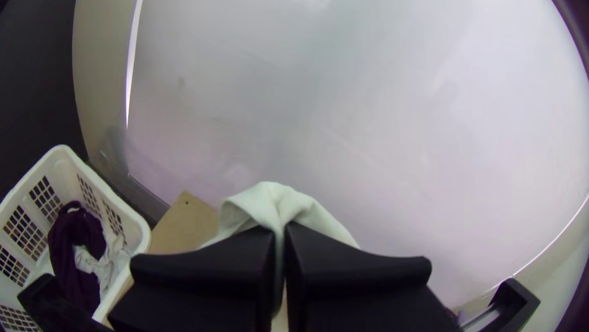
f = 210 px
less depth (point column 191, row 117 vs point column 234, row 176) - Point column 191, row 117
3D distance between point column 454, row 231 and point column 388, row 212 - 256 mm
distance from camera to point column 454, row 231 - 491 mm
depth of point column 171, row 8 - 329 mm
point column 304, row 52 distance to camera - 352 mm
